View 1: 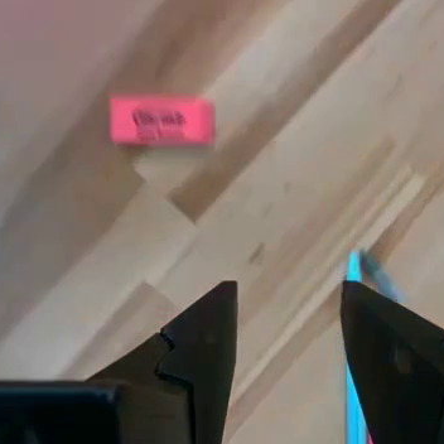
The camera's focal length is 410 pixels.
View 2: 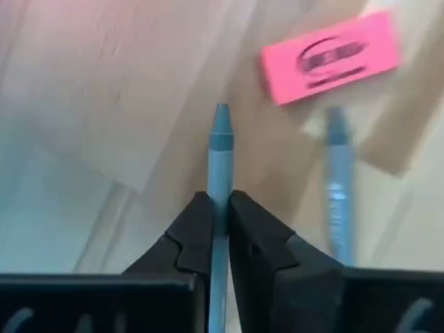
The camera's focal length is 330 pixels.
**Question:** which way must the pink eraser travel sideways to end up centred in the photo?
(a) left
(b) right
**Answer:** (a) left

